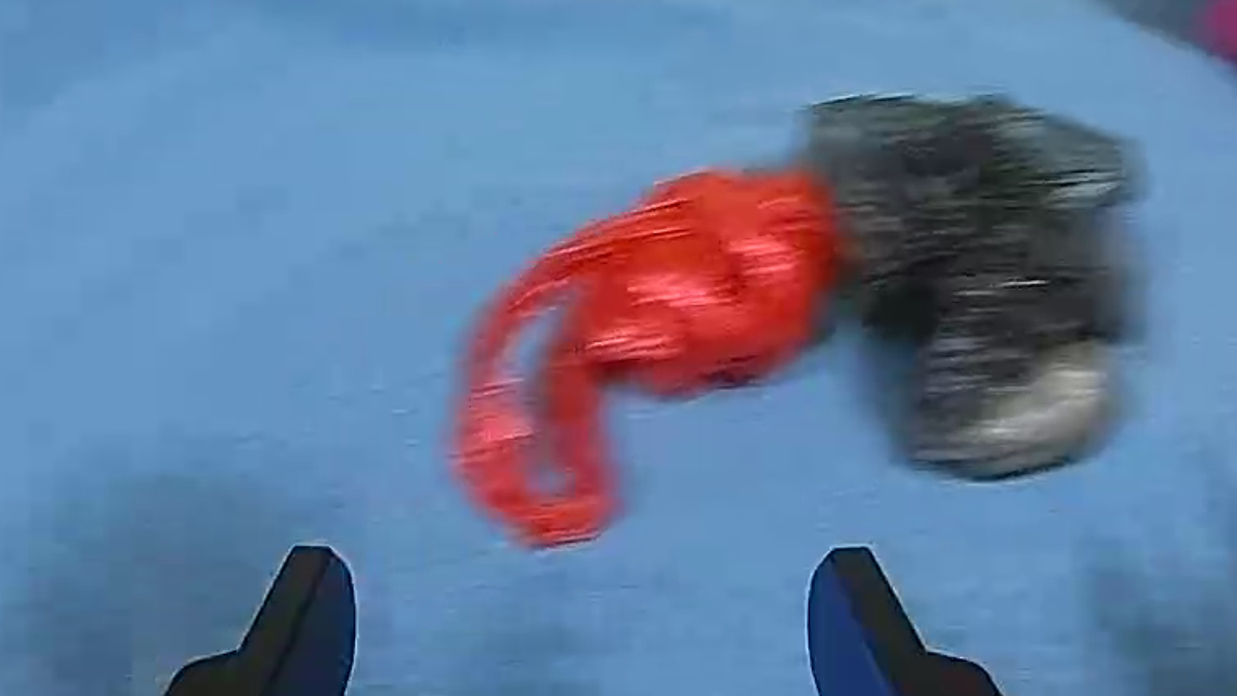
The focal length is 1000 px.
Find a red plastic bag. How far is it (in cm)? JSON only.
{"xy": [654, 303], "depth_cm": 24.9}
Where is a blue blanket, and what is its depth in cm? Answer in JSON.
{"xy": [248, 207], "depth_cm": 33.9}
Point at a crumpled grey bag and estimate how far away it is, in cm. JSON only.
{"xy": [981, 271], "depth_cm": 23.9}
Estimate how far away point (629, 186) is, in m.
0.341
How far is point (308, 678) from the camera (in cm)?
9.8
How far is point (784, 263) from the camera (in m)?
0.250
